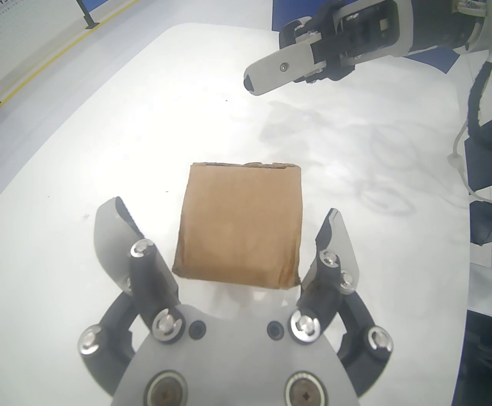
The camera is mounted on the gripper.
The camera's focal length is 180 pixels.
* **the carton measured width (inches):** 3
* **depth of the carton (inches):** 5
